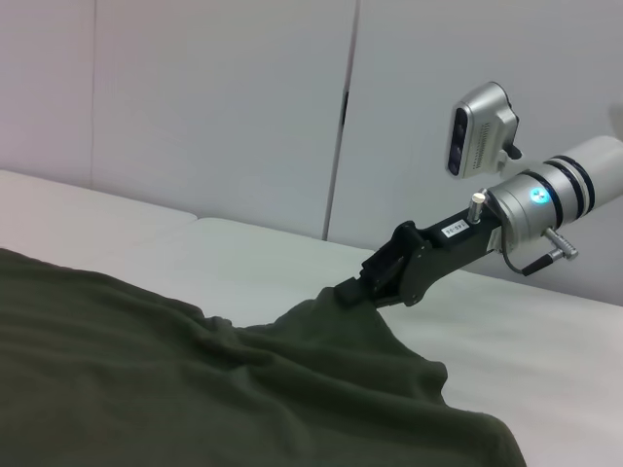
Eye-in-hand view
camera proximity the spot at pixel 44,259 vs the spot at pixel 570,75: the spot at pixel 44,259
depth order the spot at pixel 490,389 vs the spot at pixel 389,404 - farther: the spot at pixel 490,389
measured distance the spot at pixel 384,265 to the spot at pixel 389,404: 138 millimetres
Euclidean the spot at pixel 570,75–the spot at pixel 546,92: 32 millimetres
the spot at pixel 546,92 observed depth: 719 millimetres
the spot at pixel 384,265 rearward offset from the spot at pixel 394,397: 98 millimetres
